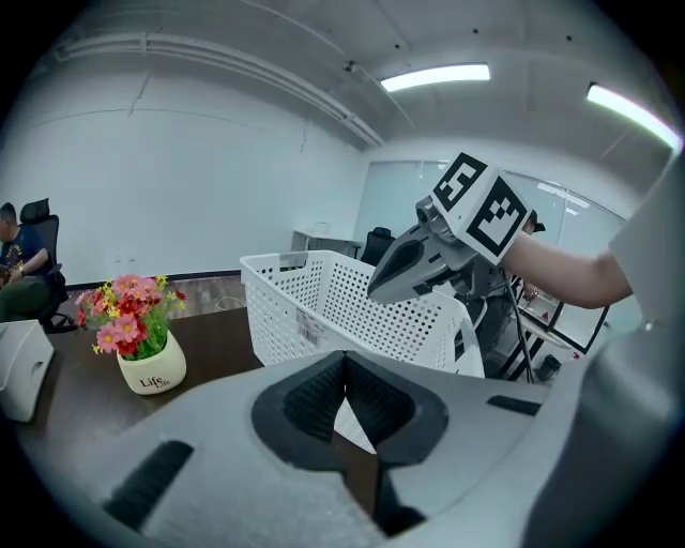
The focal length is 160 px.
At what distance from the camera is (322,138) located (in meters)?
2.246

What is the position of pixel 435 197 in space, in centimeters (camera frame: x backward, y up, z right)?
(-15.0, 8.1, 10.1)

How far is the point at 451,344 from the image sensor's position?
21.7 cm

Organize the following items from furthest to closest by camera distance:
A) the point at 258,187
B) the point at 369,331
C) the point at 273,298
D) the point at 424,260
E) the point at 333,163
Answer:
the point at 333,163 > the point at 258,187 > the point at 369,331 > the point at 273,298 > the point at 424,260

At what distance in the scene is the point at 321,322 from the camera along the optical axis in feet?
0.476

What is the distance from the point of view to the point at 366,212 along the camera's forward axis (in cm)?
300.1

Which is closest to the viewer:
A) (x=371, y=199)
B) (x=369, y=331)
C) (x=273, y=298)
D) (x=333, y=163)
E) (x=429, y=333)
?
(x=273, y=298)

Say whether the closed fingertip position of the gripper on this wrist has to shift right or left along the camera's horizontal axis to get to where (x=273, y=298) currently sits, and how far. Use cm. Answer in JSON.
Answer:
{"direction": "left", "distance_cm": 9.2}

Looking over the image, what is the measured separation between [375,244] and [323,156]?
1.749 meters

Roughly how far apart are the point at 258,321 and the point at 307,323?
128mm

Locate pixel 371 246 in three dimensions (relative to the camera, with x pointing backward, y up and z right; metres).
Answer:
(-2.671, 0.436, 0.514)

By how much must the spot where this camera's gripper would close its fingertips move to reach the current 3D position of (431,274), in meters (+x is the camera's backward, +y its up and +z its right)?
(-0.036, 0.051, 0.081)

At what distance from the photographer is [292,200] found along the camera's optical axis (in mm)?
2358

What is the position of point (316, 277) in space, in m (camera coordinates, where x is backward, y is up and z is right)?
(-0.415, -0.014, -0.066)

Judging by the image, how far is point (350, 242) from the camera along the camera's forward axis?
10.066 ft

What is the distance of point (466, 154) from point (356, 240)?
3.137 m

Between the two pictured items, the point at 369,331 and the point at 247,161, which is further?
the point at 247,161

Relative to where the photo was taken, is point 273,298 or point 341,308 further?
point 341,308

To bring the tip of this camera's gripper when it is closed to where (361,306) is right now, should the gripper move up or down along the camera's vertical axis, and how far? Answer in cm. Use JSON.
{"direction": "down", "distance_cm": 3.2}

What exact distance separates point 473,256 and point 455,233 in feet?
0.102

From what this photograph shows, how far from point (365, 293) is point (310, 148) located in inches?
109.91

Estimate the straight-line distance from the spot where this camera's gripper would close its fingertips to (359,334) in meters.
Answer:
0.318

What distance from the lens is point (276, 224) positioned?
92.08 inches

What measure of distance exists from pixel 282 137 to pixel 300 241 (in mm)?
1664

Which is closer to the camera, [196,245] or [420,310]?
[420,310]

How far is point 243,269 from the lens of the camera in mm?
225

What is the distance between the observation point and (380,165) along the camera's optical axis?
2.672 m
